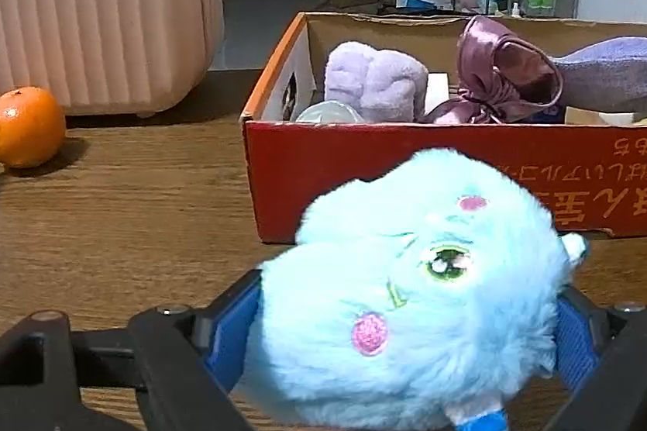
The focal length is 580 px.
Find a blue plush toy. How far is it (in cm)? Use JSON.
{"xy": [408, 311], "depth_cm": 11.7}
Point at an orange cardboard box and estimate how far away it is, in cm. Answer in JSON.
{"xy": [620, 181], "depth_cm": 28.3}
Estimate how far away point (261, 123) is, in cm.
26.2
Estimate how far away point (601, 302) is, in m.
0.255
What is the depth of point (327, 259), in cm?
12.9
